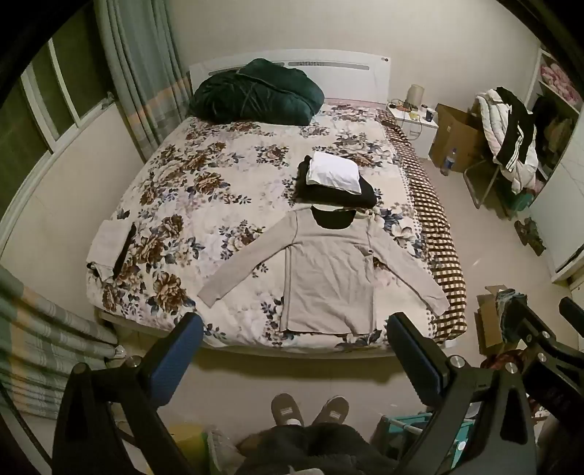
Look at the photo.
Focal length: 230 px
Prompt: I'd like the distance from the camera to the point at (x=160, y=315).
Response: approximately 641 mm

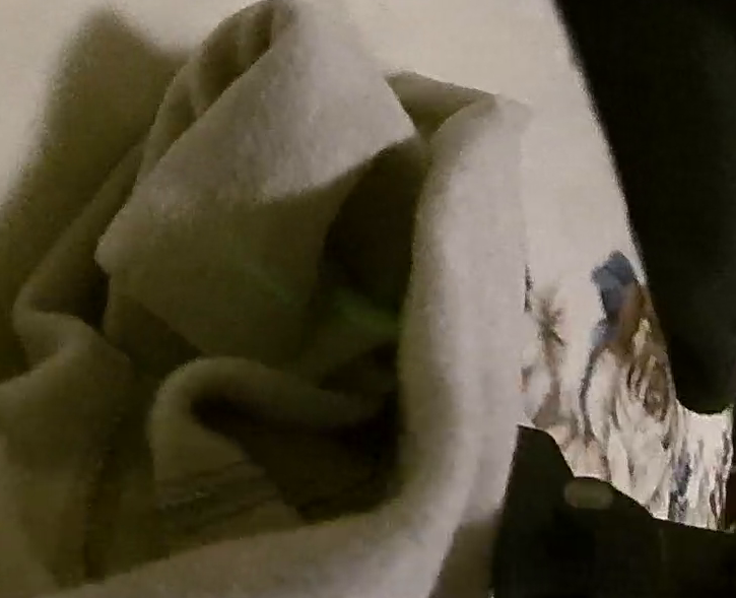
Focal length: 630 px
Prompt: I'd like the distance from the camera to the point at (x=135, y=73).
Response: approximately 97 mm

